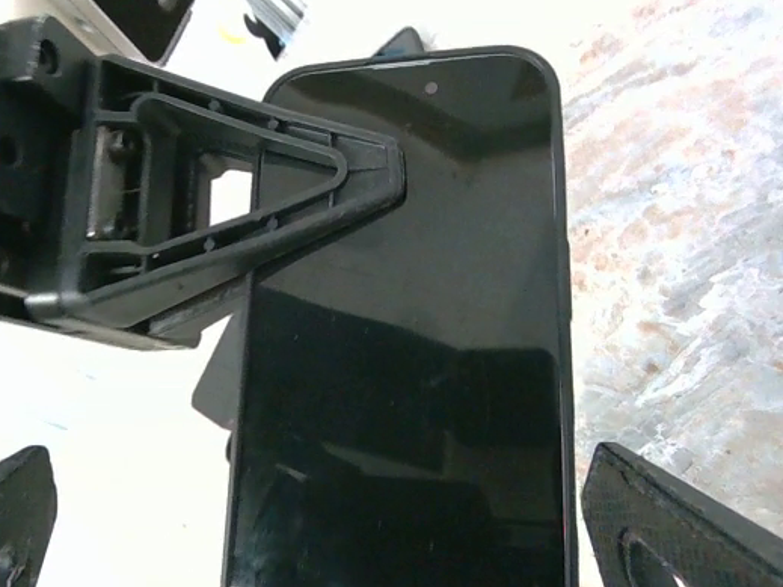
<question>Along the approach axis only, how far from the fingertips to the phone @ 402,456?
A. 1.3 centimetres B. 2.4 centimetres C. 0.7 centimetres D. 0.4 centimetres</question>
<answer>B</answer>
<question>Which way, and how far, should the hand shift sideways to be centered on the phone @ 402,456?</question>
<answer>Right by 1.7 centimetres.</answer>
